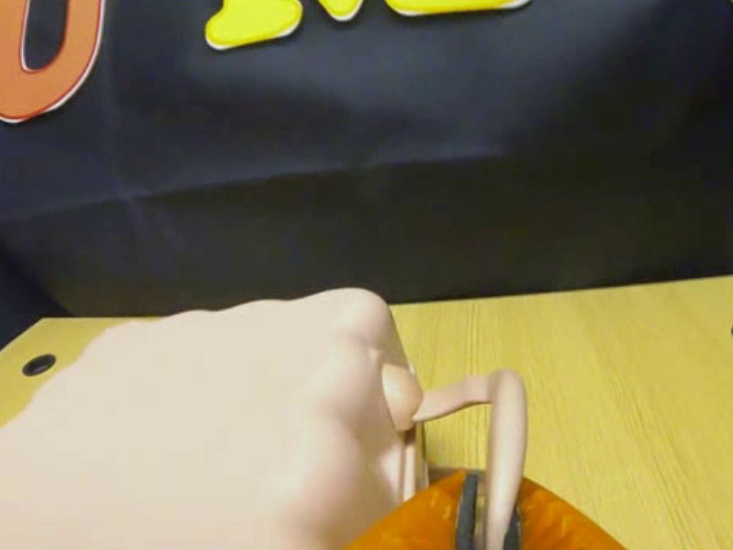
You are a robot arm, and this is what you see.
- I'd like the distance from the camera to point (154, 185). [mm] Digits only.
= 543
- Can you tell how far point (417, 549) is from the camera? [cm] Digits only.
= 10.0
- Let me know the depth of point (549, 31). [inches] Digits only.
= 15.2
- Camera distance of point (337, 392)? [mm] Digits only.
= 157
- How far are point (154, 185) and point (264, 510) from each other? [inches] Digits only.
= 20.4
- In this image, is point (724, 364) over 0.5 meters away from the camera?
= No
